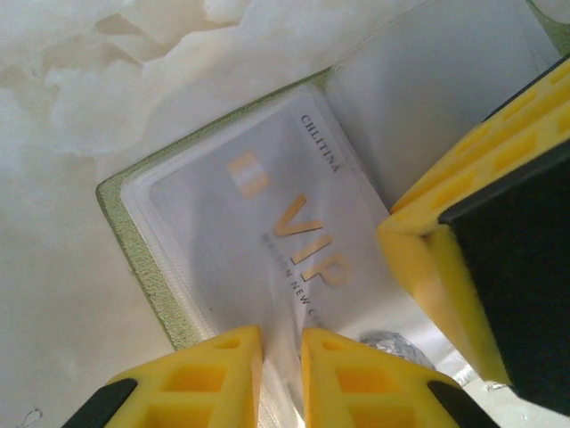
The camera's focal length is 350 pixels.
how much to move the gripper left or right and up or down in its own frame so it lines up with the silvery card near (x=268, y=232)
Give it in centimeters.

Shift 0.4 centimeters to the left and 2.5 centimeters up.

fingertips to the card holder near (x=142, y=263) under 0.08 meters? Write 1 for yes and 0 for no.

1

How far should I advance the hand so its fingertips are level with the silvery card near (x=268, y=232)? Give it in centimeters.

Around 1.7 centimeters to go.

